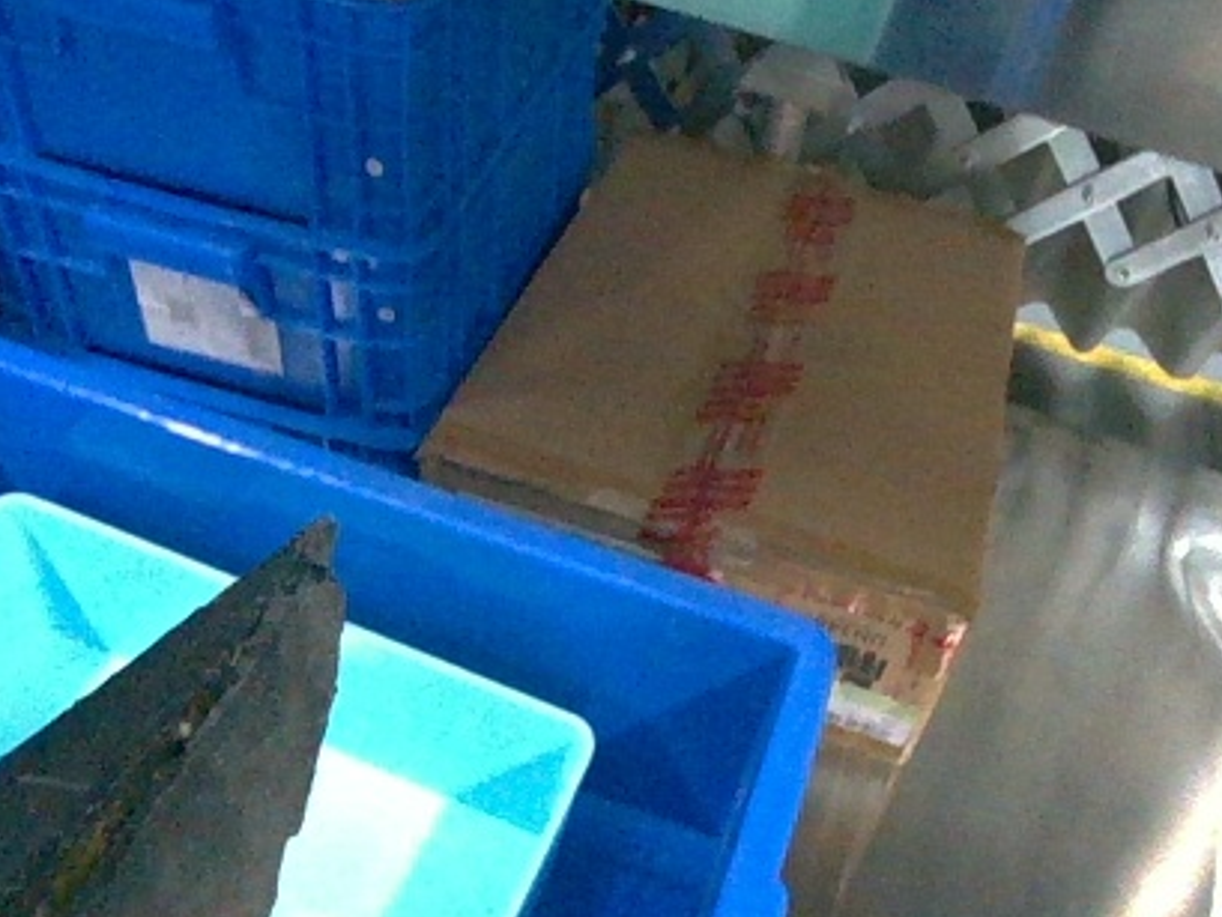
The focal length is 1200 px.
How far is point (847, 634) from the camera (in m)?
0.789
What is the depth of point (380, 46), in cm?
63.1
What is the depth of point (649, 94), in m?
1.156
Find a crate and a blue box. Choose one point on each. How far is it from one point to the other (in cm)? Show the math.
Crate: pixel (697, 685), depth ≈ 53.7 cm
Blue box: pixel (321, 336), depth ≈ 76.0 cm
Offset across the image ≈ 28.9 cm
Depth offset = 76.0 - 53.7 = 22.3 cm
Total distance = √(offset across the image² + depth offset²) = √(28.9² + 22.3²) = 36.5 cm
